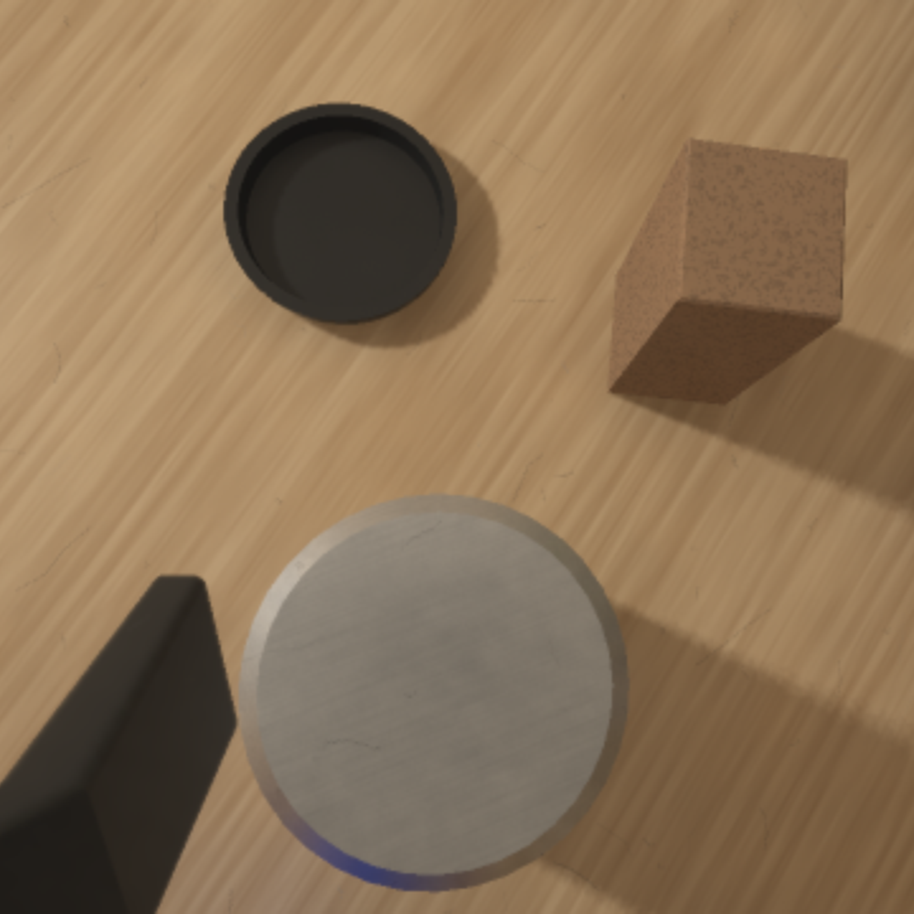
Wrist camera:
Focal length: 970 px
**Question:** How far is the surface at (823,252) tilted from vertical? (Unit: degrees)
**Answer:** Approx. 90 deg

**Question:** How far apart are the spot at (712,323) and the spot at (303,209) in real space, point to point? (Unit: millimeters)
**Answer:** Approx. 144 millimeters

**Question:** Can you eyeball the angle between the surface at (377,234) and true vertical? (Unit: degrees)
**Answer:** Approx. 90 deg

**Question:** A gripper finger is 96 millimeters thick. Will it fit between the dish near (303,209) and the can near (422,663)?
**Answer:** No

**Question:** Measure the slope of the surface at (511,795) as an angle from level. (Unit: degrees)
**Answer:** Approx. 0 deg

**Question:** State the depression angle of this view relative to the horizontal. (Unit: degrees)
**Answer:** Approx. 81 deg

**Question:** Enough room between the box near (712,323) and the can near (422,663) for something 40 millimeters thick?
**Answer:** Yes

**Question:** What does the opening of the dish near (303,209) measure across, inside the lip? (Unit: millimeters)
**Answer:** Approx. 62 millimeters

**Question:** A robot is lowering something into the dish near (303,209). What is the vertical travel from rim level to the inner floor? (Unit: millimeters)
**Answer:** Approx. 8 millimeters

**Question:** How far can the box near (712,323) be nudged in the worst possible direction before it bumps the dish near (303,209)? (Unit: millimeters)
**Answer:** Approx. 53 millimeters

